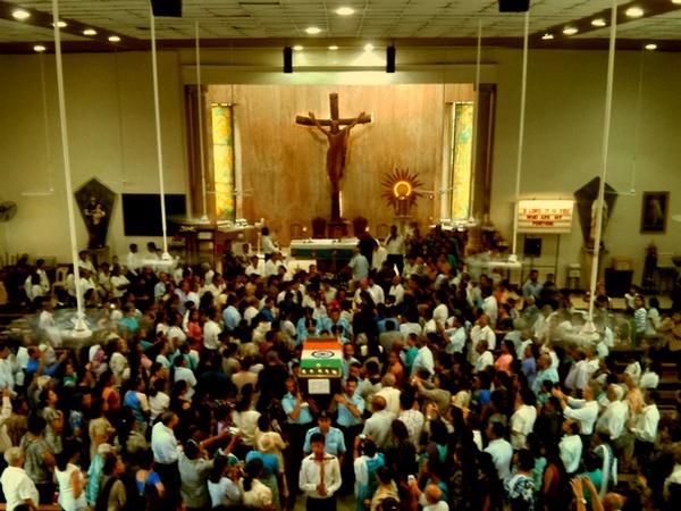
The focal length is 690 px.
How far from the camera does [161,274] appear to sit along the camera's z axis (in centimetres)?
1126

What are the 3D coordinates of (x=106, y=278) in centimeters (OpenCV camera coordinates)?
(-398, 40, 1176)

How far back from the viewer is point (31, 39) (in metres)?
13.1

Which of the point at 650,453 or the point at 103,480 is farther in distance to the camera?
the point at 650,453

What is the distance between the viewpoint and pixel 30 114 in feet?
50.8

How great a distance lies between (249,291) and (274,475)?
14.8ft

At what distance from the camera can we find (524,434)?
6590 mm

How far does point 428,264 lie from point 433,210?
6.28 metres

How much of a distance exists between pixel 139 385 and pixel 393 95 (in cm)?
1265

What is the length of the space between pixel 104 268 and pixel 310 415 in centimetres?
625

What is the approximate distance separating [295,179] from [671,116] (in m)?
8.98

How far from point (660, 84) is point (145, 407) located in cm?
1283

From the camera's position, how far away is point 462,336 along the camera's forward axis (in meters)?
8.73

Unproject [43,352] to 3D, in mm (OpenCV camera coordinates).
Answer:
(-3412, 1115, 7961)

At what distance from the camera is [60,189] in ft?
52.4

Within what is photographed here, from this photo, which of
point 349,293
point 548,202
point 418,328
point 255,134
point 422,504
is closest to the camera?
point 422,504

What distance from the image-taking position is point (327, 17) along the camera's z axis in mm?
10523

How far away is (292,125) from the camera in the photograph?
17984mm

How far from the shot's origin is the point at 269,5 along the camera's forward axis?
9.18m

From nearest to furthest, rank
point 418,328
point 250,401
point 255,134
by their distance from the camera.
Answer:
point 250,401 → point 418,328 → point 255,134

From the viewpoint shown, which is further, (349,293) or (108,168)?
(108,168)

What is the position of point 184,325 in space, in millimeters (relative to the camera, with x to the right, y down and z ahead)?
(-2039, 912, 9047)

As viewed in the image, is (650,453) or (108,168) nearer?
(650,453)
